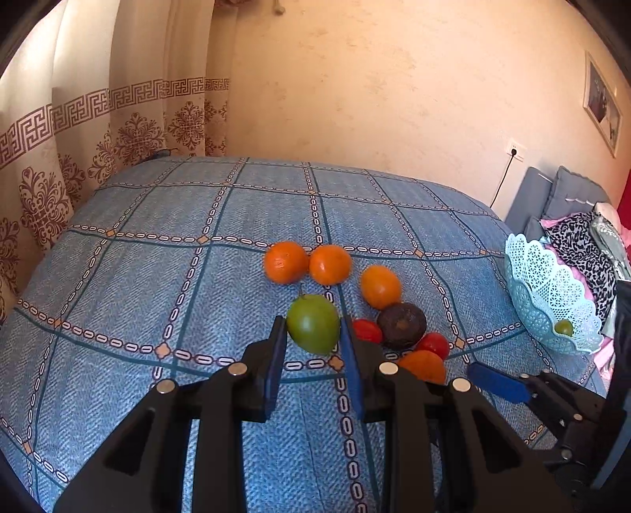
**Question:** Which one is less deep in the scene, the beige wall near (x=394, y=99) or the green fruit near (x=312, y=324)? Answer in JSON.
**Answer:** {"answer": "green fruit"}

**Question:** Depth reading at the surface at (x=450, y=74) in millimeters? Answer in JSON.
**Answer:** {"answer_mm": 724}

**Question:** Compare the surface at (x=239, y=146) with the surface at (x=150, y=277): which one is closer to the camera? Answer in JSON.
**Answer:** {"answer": "surface at (x=150, y=277)"}

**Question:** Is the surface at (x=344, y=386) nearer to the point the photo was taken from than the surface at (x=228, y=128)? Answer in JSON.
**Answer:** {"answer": true}

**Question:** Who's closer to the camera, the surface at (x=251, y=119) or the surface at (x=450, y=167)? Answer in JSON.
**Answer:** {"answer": "surface at (x=251, y=119)"}

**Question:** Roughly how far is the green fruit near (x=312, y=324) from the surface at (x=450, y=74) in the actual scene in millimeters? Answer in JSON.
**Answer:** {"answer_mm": 1248}

